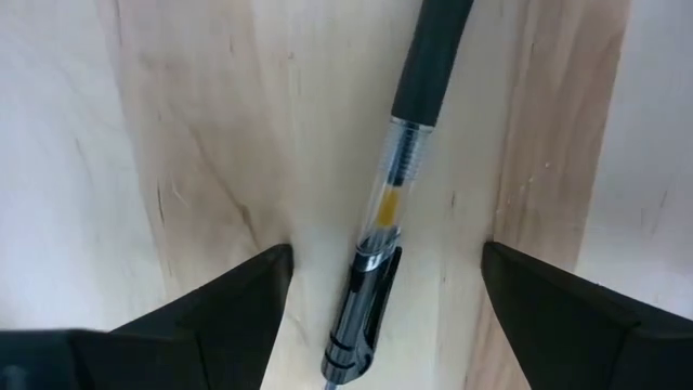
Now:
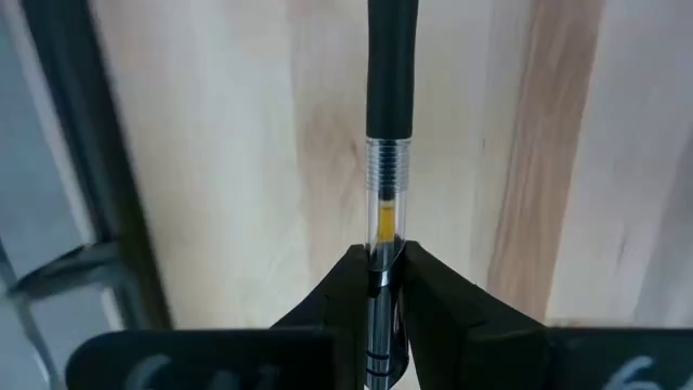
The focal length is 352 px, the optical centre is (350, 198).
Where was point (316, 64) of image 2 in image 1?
[143, 44]
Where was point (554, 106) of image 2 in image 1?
[595, 119]
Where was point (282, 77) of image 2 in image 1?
[76, 72]
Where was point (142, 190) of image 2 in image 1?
out of view
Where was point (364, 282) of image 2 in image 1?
on the gripper
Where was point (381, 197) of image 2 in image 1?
moved
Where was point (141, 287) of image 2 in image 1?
out of view
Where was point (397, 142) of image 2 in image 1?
moved
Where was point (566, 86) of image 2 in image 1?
[618, 82]
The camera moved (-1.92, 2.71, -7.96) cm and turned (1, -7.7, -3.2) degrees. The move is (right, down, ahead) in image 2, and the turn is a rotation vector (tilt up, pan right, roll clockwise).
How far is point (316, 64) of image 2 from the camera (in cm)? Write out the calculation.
Match in image 1: (143, 44)
Lens distortion: small
Without the rotation = (143, 44) rotated by (-1, 7.7, 3.2) degrees = (211, 52)
Disparity in x = 211 - 316 = -105 px
Pixels from centre = 211 - 350 = -139 px
Depth = (focal length * move right - pixels from centre * move ahead) / disparity = (352 * (-1.92) - (-139) * (-7.96)) / (-105) = (-675.84 - 1106.44) / (-105) = -1782.28 / (-105) = 17.0 cm
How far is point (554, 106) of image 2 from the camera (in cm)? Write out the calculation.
Match in image 1: (595, 119)
Lens distortion: small
Without the rotation = (595, 119) rotated by (-1, 7.7, 3.2) degrees = (676, 133)
Disparity in x = 676 - 554 = 122 px
Pixels from centre = 676 - 350 = 326 px
Depth = (focal length * move right - pixels from centre * move ahead) / disparity = (352 * (-1.92) - 326 * (-7.96)) / 122 = (-675.84 - (-2594.96)) / 122 = 1919.12 / 122 = 15.7 cm
